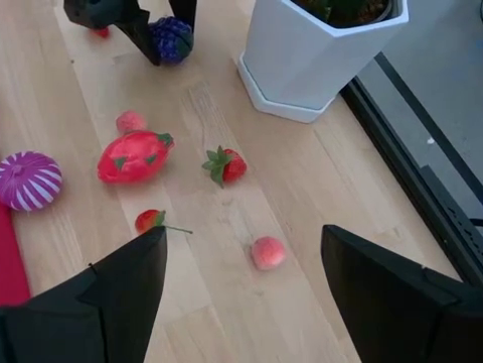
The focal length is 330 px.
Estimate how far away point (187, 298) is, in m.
0.294
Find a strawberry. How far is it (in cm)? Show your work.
Position in the image: (224, 164)
Edge pixels: (214, 151), (235, 180)
Size in pixels = √((235 − 214)² + (180 − 151)²) = 36 px
Actual size ≈ 3.6 cm
Distance from the camera = focal length × actual size ÷ size in pixels = 330 × 3.6 ÷ 36 = 33.0 cm
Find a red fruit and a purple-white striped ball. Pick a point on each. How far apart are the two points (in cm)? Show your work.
Red fruit: at (135, 155), depth ≈ 29.5 cm
Purple-white striped ball: at (27, 176), depth ≈ 27.6 cm
Difference across the image ≈ 9.0 cm
Depth difference = 29.5 − 27.6 = 1.9 cm
Total distance = √(difference across the image² + depth difference²) = √(9.0² + 1.9²) = 9.2 cm
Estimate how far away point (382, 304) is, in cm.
7.3
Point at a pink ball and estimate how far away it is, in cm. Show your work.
Position in the image: (267, 251)
Edge pixels: (253, 260), (282, 245)
Size in pixels = √((282 − 253)² + (260 − 245)²) = 33 px
Actual size ≈ 3.1 cm
Distance from the camera = focal length × actual size ÷ size in pixels = 330 × 3.1 ÷ 33 = 31.0 cm
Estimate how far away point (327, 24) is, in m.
0.260
